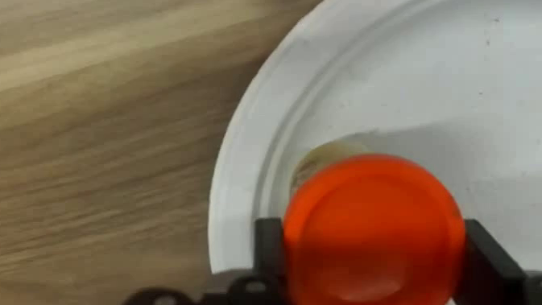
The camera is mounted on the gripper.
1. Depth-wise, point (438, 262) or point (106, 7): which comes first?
point (438, 262)
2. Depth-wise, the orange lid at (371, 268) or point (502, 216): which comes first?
orange lid at (371, 268)
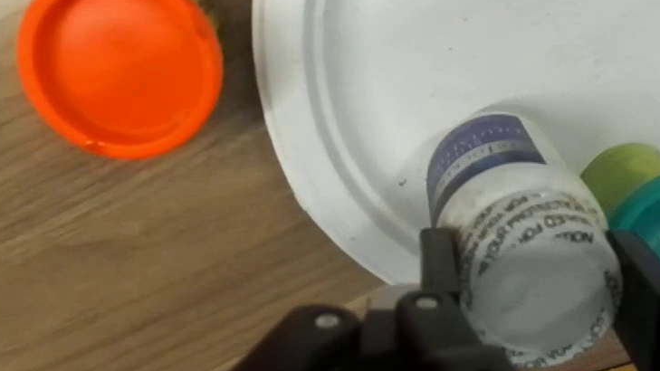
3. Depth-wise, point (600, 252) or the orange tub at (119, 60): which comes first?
point (600, 252)
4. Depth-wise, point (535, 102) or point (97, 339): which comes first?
point (535, 102)
